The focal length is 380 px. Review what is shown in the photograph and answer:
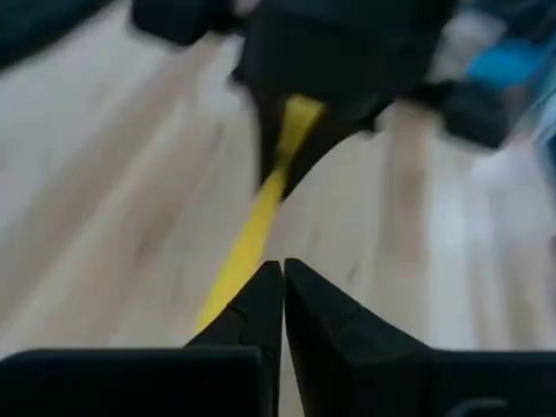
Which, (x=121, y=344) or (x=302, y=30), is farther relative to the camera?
(x=121, y=344)

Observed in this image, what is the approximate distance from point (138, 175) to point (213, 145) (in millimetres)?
62

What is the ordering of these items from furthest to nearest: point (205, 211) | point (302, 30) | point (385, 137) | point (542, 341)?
point (385, 137) → point (542, 341) → point (205, 211) → point (302, 30)

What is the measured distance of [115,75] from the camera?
291 millimetres

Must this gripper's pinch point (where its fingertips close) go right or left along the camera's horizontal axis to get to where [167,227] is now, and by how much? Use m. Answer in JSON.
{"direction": "left", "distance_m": 0.070}

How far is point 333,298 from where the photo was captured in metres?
0.080

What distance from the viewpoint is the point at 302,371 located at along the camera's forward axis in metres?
0.084

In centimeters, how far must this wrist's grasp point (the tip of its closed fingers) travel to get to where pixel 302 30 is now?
7.3

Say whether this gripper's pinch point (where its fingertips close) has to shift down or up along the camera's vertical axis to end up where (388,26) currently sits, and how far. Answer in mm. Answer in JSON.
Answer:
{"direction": "up", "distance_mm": 75}

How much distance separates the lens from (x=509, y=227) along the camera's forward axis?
1.069 feet

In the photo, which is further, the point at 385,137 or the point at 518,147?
the point at 518,147

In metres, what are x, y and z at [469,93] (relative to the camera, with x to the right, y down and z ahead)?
(0.085, -0.052, 0.175)

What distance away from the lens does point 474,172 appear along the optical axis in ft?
1.182

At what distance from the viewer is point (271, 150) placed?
206 mm

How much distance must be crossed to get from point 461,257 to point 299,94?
0.717ft

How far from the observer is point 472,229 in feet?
1.015

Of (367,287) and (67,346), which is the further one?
(367,287)

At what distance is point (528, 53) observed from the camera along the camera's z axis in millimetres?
428

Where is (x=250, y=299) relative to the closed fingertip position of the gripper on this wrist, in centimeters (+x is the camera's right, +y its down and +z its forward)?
(-0.8, -0.1, -3.2)

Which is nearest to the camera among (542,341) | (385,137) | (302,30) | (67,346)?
(302,30)

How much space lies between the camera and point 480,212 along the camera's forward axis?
326 millimetres

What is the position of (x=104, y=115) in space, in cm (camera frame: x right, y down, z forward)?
(-12.6, -6.8, 26.3)

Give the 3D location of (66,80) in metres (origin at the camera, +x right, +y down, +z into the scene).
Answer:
(-0.160, -0.097, 0.272)

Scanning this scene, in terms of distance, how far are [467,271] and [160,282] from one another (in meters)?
0.216

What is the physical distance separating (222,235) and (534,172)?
0.335 meters

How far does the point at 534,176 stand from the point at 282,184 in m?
0.304

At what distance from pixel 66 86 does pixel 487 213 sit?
0.352 metres
